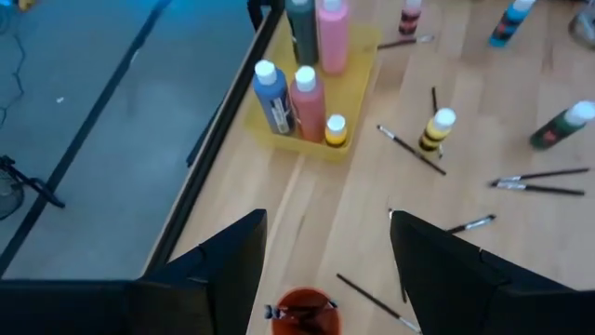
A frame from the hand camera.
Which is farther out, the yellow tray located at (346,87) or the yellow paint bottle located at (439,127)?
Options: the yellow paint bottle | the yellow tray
the yellow tray
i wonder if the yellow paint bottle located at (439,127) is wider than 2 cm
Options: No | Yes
Yes
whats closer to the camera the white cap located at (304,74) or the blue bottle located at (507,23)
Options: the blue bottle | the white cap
the white cap
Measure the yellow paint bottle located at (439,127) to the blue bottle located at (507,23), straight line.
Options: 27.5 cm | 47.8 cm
27.5 cm
